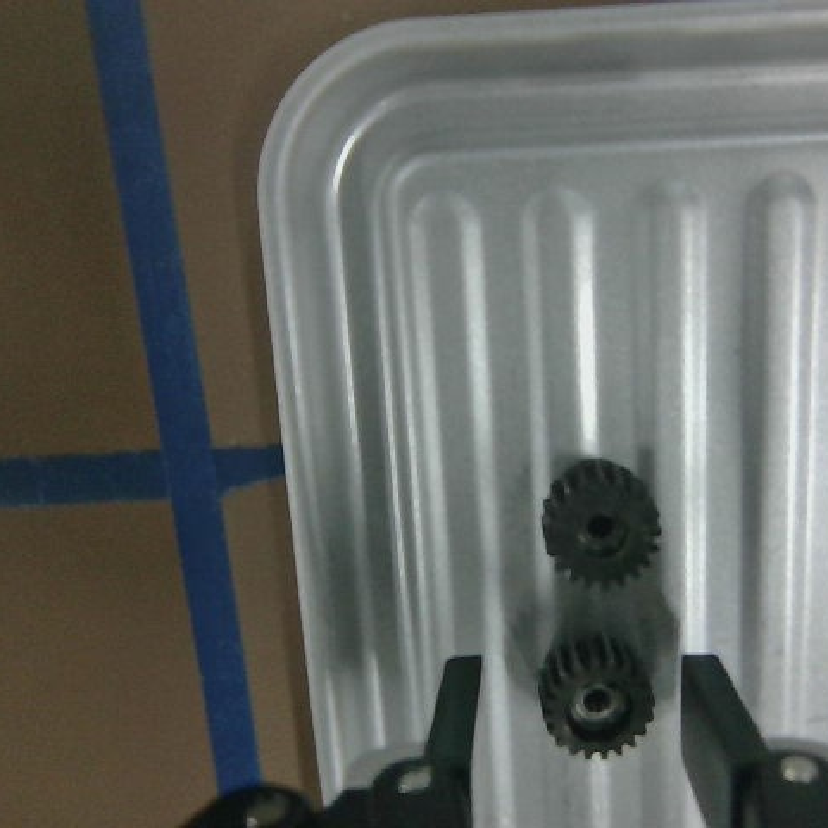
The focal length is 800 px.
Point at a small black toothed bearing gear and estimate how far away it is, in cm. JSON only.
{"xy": [594, 685], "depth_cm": 15.5}
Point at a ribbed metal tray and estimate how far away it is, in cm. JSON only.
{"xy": [739, 250], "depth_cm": 14.5}
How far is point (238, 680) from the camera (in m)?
0.17
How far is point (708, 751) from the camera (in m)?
0.14
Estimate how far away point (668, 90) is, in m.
0.14
